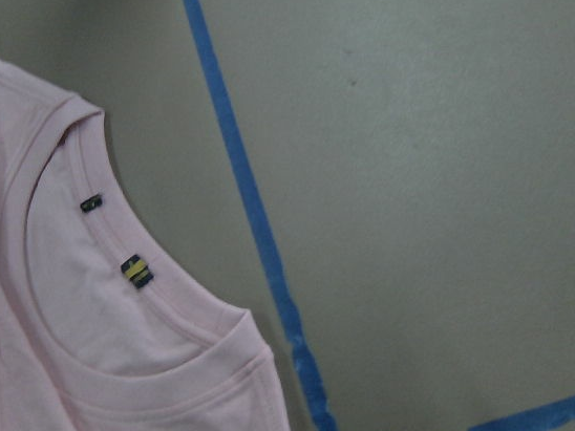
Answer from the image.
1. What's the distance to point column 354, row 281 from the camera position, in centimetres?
23.6 centimetres or so.
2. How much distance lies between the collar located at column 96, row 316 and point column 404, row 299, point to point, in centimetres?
Estimated: 15.6 centimetres.
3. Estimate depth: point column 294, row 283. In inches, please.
Depth: 9.5 inches.
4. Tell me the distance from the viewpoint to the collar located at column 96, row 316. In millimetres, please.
Depth: 249 millimetres.
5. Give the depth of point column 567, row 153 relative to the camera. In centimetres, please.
It's about 24.2 centimetres away.
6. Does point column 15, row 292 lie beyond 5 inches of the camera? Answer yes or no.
Yes
